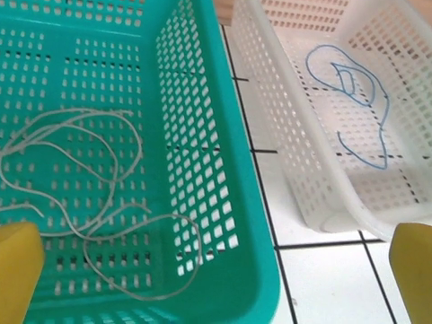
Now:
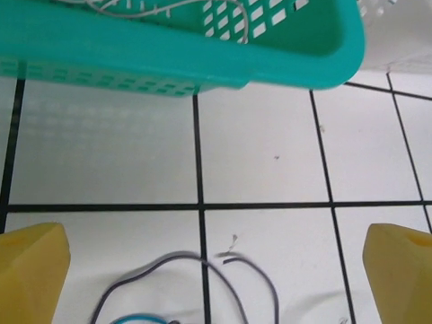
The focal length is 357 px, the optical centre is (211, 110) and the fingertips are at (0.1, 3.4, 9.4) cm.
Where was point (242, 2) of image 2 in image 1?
[197, 223]
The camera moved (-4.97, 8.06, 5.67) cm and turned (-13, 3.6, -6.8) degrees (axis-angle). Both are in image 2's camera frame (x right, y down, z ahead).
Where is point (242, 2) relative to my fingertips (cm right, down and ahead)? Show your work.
In image 1: (197, 223)
Lens distortion: small
Corrected for the turn = (197, 223) rotated by (13, -3.6, 6.8) degrees = (167, 135)
Parallax in y = 135 - 2 = 133 px
Pixels from centre = 135 - 110 = 25 px
Depth = (focal length * move down - pixels from centre * move ahead) / parallax = (357 * 8.06 - 25 * 5.67) / 133 = (2877.42 - 141.75) / 133 = 2735.67 / 133 = 20.6 cm
Right of the camera = (x - centre x) * depth / focal length = (242 - 211) * 20.6 / 357 = 1.8 cm
Down from the camera = (y - centre y) * depth / focal length = (2 - 110) * 20.6 / 357 = -6.2 cm
Offset = (right, down, depth) - fingertips = (1.8, -6.2, 20.6) - (0.1, 3.4, 9.4) = (1.7, -9.6, 11.2) cm
Between the fingers? no
